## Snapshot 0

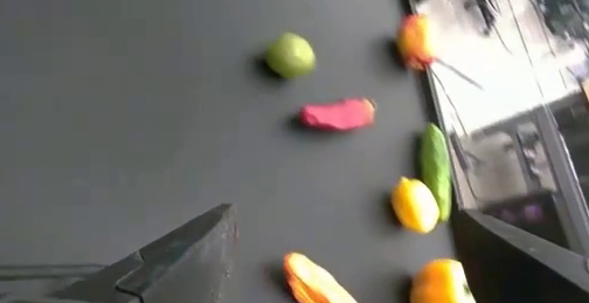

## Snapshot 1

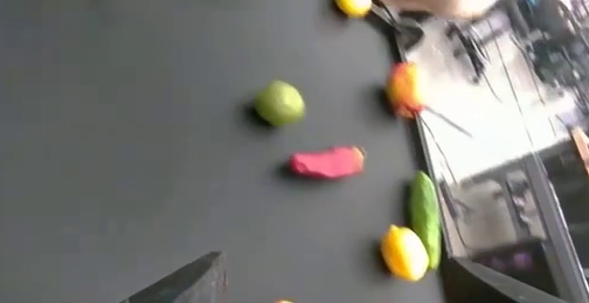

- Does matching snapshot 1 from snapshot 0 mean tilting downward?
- No
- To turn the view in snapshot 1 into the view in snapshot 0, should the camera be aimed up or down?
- Down
